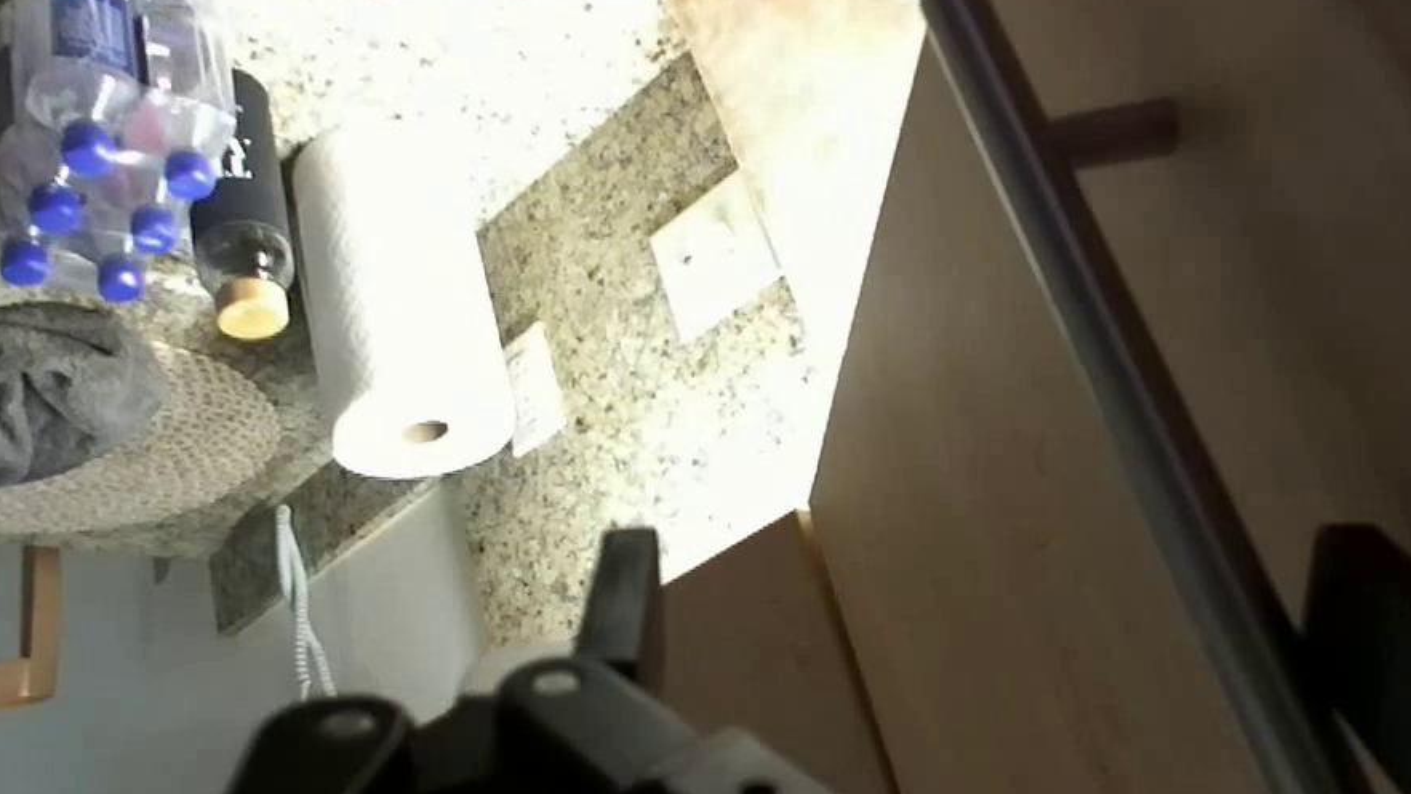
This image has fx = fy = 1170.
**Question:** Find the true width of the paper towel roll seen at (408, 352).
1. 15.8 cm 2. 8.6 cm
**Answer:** 1.

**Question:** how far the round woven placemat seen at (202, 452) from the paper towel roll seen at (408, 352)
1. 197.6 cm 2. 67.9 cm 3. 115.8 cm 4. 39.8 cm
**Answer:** 4.

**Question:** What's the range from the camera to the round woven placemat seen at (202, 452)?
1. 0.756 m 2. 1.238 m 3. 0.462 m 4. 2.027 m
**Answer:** 2.

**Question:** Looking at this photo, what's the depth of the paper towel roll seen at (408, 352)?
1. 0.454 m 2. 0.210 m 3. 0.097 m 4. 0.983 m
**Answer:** 4.

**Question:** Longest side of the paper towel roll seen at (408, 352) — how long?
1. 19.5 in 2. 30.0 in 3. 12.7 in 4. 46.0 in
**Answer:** 3.

